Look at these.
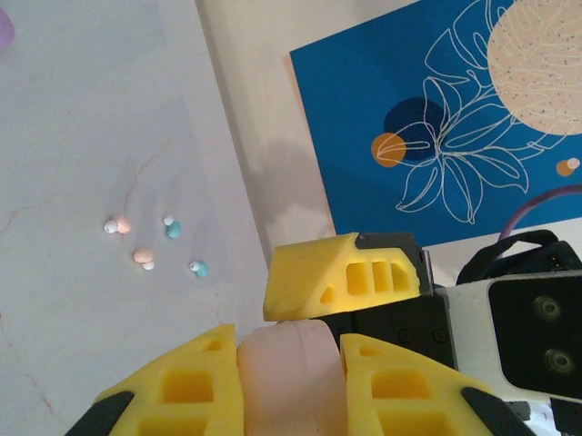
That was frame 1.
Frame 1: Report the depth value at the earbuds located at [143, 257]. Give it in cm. ~38.3 cm.
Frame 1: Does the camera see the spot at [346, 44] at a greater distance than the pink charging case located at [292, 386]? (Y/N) Y.
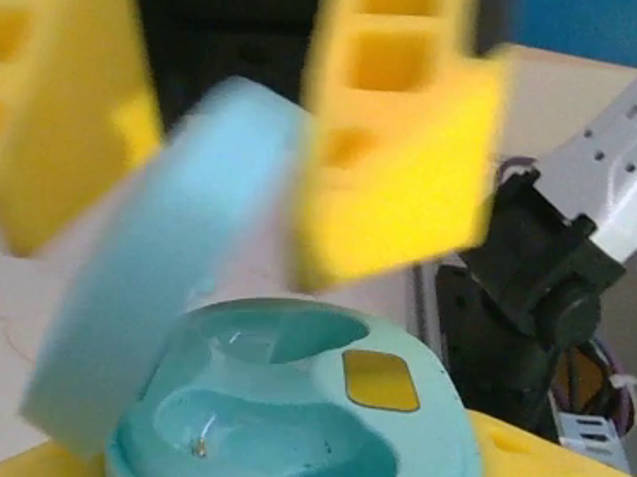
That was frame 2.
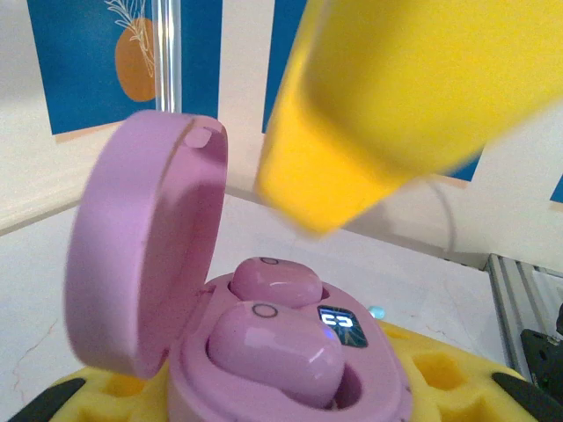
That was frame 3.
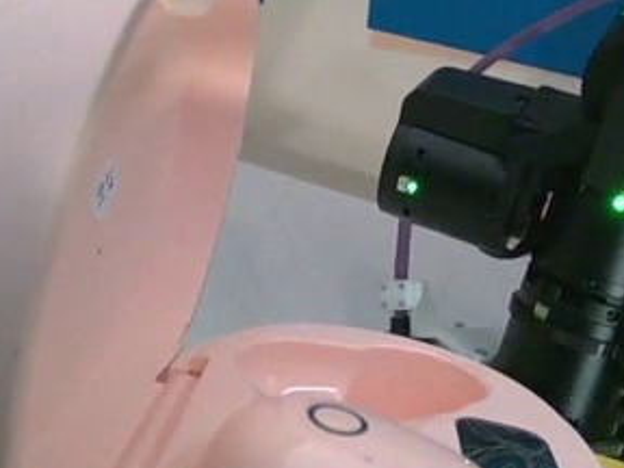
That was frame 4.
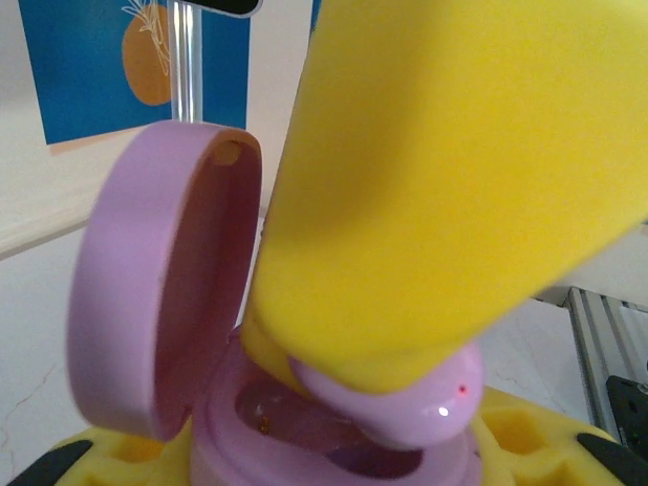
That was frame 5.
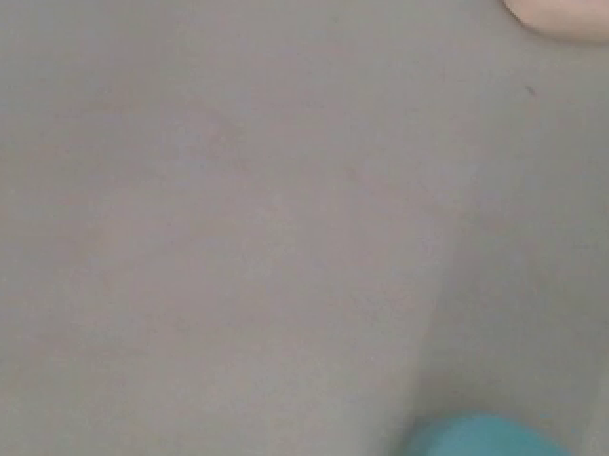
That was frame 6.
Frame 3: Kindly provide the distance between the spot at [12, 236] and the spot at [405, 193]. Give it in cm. ~67.1 cm.
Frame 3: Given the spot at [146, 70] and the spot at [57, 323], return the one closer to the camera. The spot at [57, 323].
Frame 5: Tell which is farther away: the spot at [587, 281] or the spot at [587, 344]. The spot at [587, 281].
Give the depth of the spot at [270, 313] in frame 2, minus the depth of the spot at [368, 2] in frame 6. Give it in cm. -15.0 cm.
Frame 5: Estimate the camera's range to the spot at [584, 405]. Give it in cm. ~42.6 cm.
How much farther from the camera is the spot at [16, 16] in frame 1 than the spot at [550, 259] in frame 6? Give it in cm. 6.3 cm.
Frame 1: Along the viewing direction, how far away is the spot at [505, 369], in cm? ~13.7 cm.
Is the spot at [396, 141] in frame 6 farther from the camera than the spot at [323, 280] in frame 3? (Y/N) N.
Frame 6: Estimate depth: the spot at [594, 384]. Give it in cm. ~24.2 cm.
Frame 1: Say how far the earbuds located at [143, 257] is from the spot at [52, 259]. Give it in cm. ~9.9 cm.
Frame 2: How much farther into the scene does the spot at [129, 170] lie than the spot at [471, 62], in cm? ~4.0 cm.
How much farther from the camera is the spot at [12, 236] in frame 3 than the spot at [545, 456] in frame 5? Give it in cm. 45.9 cm.
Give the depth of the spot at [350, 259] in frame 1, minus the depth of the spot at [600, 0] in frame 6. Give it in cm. -12.0 cm.
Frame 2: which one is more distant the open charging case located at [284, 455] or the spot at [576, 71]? The spot at [576, 71].
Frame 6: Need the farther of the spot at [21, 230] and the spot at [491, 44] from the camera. The spot at [491, 44].
